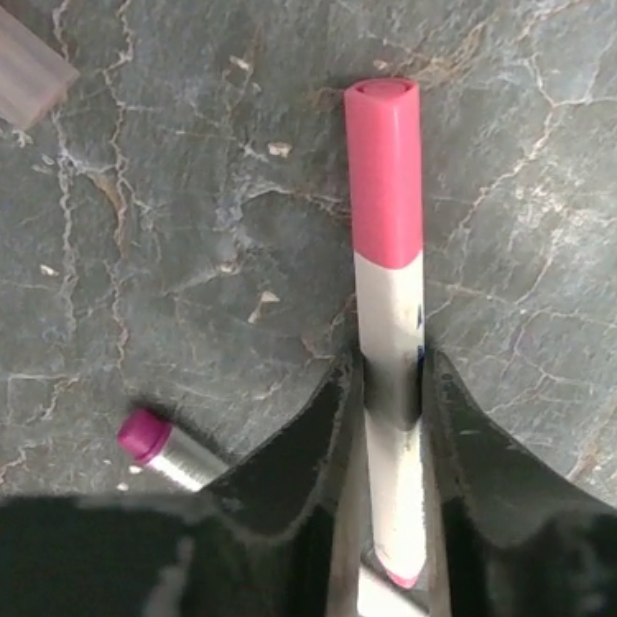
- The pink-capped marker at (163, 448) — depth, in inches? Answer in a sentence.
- Looking through the camera, the pink-capped marker at (163, 448) is about 6.2in away.
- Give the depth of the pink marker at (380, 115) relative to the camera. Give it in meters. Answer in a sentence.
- The distance from the camera to the pink marker at (380, 115) is 0.111m.
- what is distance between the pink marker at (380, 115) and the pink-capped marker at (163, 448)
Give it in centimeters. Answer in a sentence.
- The estimated distance from the pink-capped marker at (163, 448) to the pink marker at (380, 115) is 9.3cm.
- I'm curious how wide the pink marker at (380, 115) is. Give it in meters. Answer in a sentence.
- The span of the pink marker at (380, 115) from edge to edge is 0.012m.
